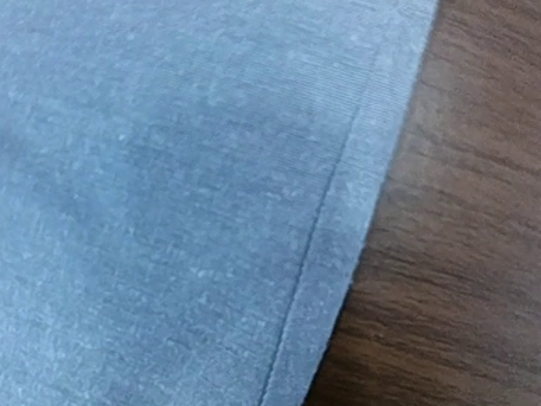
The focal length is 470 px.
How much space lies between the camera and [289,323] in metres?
0.08

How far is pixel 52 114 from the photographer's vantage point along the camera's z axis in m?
0.08

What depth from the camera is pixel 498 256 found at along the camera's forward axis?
8.1 cm

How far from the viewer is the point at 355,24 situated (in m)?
0.08

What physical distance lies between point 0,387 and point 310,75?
0.09 meters

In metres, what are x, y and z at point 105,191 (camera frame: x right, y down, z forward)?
(-0.030, -0.002, 0.083)

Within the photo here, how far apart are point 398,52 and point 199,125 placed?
0.04 m

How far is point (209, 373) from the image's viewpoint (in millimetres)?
83

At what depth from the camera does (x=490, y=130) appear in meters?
0.08

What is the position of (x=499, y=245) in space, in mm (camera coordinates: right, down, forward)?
(43, 7, 80)

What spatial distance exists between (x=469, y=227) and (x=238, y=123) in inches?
1.77

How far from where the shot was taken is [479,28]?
0.08 metres

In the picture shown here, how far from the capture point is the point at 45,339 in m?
0.09

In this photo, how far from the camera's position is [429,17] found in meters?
0.08

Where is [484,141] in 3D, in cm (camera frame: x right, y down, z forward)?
(3.8, -1.1, 7.8)

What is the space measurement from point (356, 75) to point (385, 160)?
15mm

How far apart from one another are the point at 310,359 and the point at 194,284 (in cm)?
2.6

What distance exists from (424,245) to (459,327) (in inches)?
0.70
